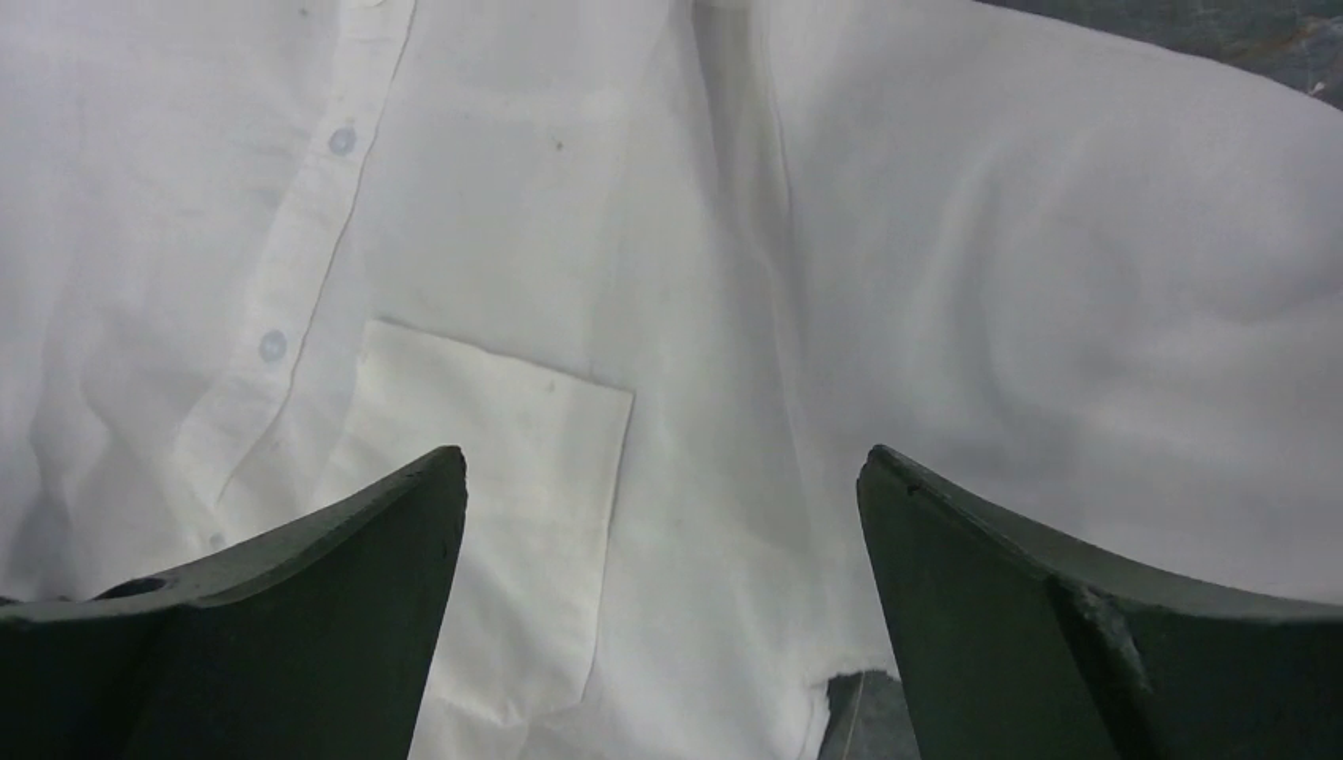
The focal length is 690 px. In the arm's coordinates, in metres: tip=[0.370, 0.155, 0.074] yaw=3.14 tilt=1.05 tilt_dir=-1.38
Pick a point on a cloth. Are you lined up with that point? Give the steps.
Cloth: pixel (939, 228)
Where the gripper would land if lowered straight down: (729, 463)
Gap right in the image ≈ 0.063 m
Gap up in the image ≈ 0.064 m
Image right, in the arm's axes = (cos(yaw), sin(yaw)) = (cos(3.14), sin(3.14)) = (-1.000, 0.002)
Image up, in the arm's axes = (-sin(yaw), cos(yaw)) = (-0.002, -1.000)
Move = gap right * image right + gap up * image up = 0.063 * (-1.000, 0.002) + 0.064 * (-0.002, -1.000) = (-0.063, -0.064) m
Target = tip + move = (0.370, 0.155) + (-0.063, -0.064) = (0.307, 0.091) m
Distance to move = sqrt((-0.063)^2 + (-0.064)^2) = 0.090 m
Lined up (within 0.02 m)? 0.090 >= 0.02, so no
